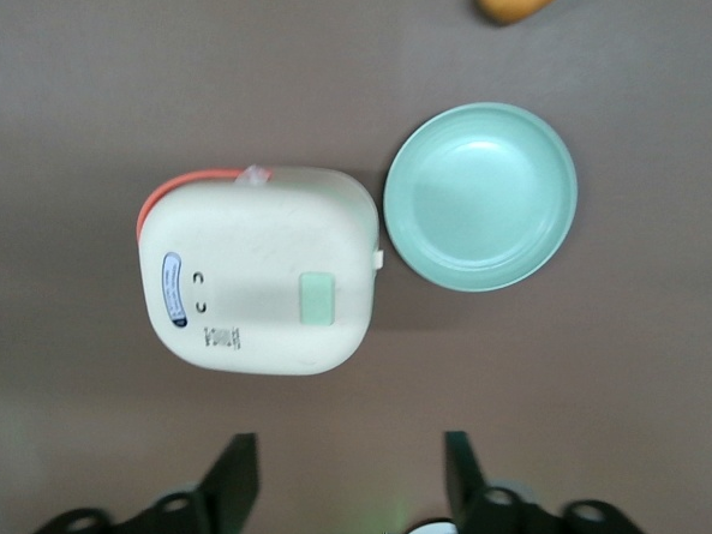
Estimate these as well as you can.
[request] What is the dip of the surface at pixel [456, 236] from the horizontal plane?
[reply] Roughly 2°.
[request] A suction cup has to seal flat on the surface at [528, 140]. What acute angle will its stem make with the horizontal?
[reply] Roughly 67°.
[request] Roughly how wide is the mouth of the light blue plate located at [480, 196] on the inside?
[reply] Roughly 189 mm.
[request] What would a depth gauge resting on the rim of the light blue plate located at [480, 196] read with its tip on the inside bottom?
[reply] Roughly 17 mm.
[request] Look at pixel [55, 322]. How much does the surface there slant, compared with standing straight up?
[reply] Roughly 90°.
